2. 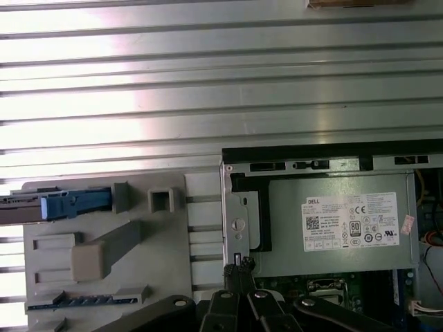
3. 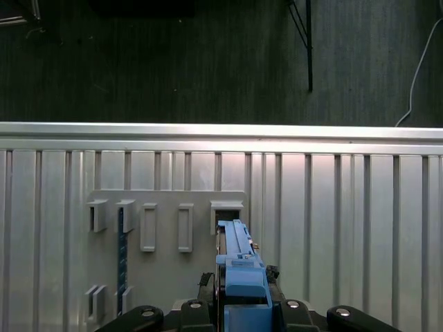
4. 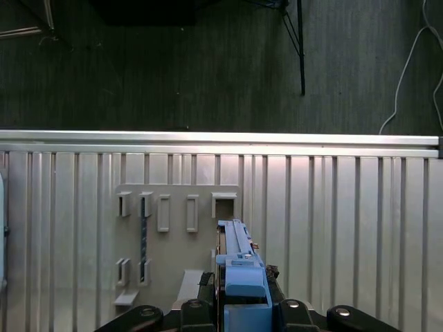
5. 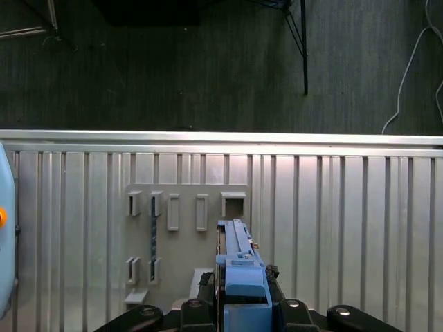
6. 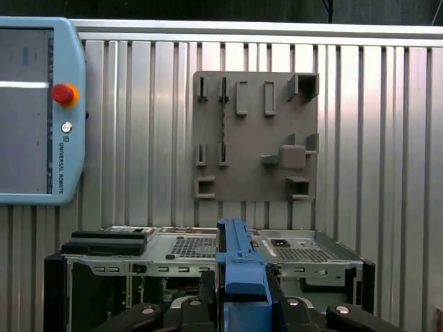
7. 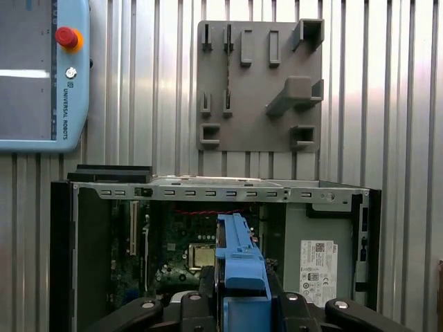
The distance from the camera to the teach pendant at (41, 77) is 426 millimetres.
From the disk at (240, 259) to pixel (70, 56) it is 429 millimetres.
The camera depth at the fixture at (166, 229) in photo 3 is 349 millimetres.
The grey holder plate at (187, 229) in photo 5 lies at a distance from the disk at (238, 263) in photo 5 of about 314 millimetres.
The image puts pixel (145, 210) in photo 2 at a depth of 365 millimetres.
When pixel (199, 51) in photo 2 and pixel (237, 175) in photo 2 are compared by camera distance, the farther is pixel (199, 51) in photo 2.
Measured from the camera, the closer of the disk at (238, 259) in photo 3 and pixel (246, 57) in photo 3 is the disk at (238, 259) in photo 3.
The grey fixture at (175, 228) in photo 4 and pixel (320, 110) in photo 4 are 1055 millimetres apart.
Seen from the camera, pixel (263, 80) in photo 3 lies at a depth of 1179 millimetres.
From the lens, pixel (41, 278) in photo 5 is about 461 millimetres away.
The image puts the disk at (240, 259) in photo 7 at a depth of 142 millimetres.
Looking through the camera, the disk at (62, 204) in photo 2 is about 222 millimetres away.
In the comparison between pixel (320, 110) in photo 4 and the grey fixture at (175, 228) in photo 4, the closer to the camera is the grey fixture at (175, 228) in photo 4.
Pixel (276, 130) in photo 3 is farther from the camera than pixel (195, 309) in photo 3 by 255 millimetres.
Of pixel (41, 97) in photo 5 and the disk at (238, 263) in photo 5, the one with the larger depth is pixel (41, 97) in photo 5.
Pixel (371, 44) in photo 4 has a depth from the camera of 1286 millimetres.
